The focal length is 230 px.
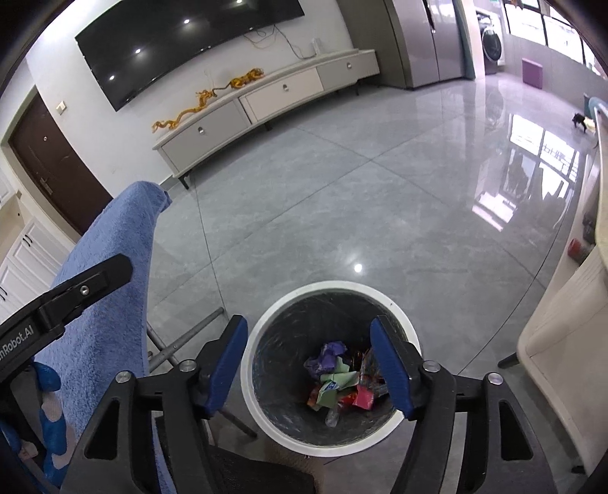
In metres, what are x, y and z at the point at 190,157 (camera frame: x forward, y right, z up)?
(1.291, -0.772, 0.666)

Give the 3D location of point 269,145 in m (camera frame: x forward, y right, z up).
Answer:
(1.343, -0.246, 0.713)

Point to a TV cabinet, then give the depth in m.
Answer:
(266, 99), 1.280 m

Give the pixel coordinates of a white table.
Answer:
[562,327]

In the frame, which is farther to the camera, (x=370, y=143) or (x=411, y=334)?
(x=370, y=143)

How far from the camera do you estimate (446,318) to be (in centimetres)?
47.5

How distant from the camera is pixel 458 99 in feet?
3.703

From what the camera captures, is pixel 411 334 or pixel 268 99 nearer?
pixel 411 334

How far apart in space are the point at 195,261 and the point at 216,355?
3.052ft

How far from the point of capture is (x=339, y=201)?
32.33 inches

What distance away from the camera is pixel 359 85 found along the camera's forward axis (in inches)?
66.61

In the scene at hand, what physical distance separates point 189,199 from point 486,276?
1.520 metres

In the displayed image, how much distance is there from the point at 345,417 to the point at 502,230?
674mm

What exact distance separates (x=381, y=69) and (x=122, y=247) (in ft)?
6.903

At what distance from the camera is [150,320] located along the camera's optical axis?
0.801m

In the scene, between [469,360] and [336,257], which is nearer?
[469,360]

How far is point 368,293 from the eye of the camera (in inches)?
12.35

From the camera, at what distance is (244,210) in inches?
38.93

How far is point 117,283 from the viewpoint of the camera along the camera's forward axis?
0.103m
